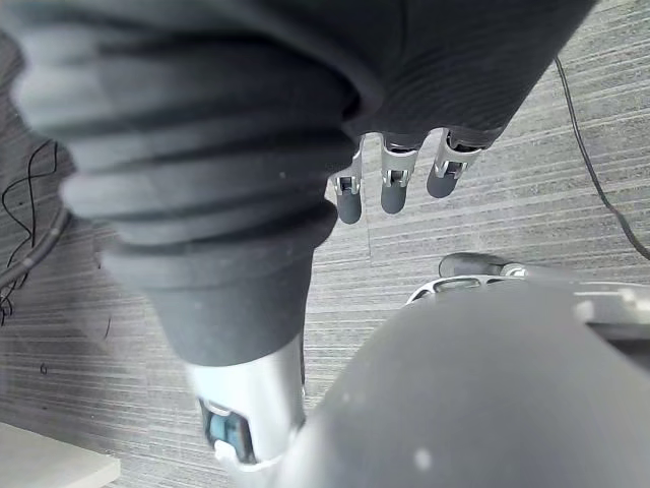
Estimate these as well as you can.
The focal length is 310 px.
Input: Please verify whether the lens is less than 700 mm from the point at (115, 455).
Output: no
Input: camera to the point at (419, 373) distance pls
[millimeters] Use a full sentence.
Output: The point at (419, 373) sits 103 mm from the camera.
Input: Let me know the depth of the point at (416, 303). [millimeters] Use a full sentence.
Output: The distance between the camera and the point at (416, 303) comes out to 138 mm.
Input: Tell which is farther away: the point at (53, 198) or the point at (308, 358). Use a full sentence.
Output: Between the point at (53, 198) and the point at (308, 358), the object deeper in the scene is the point at (53, 198).
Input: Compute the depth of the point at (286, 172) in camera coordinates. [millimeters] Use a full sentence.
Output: The point at (286, 172) lies at roughly 56 mm from the camera.
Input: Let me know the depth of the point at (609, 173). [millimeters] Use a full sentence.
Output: Relative to the camera, the point at (609, 173) sits at a depth of 509 mm.
